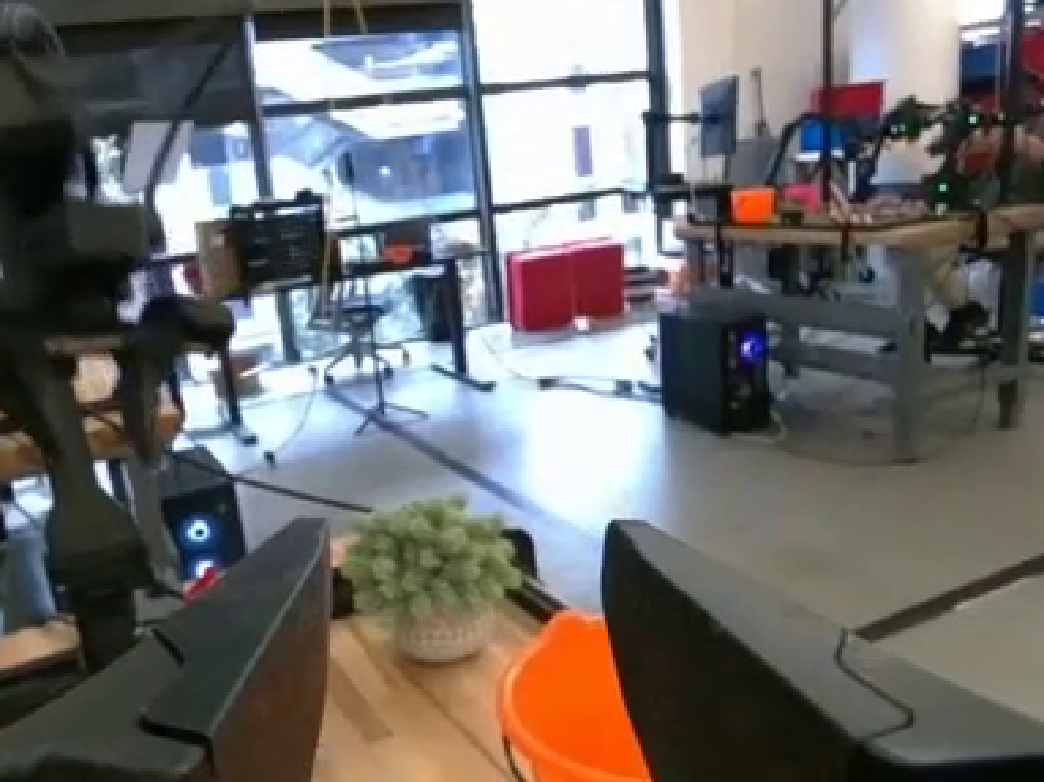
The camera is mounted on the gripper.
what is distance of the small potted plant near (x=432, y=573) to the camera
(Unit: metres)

I'd say 0.733 m.

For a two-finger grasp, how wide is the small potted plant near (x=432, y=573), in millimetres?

Around 136 mm across.

